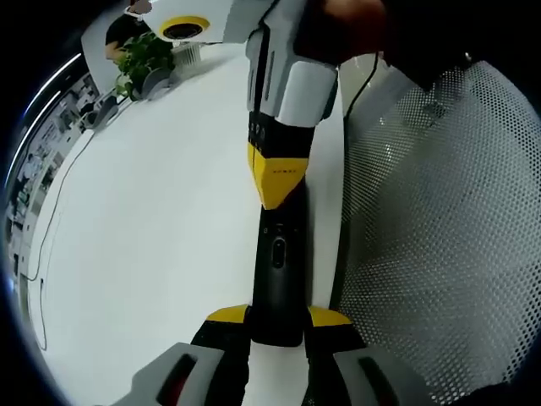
- ok so the white table @ x=152, y=220 and the long black remote @ x=277, y=262, which one is further away from the camera in this shot
= white table
- How far does the spot at pixel x=174, y=79 lie from the point of view of this shot? I need it in cm.
= 35.4
- For this photo, is the spot at pixel x=333, y=274 or the spot at pixel x=260, y=176 closer to the camera?
= spot at pixel x=260, y=176
- What is the depth value of the spot at pixel x=277, y=300? I need it in cm.
= 10.7
- Quick one: depth of the spot at pixel x=313, y=101? I need it in cm.
= 6.4
- Give me the range from the camera to the spot at pixel x=234, y=187. I need it in cm.
= 17.1
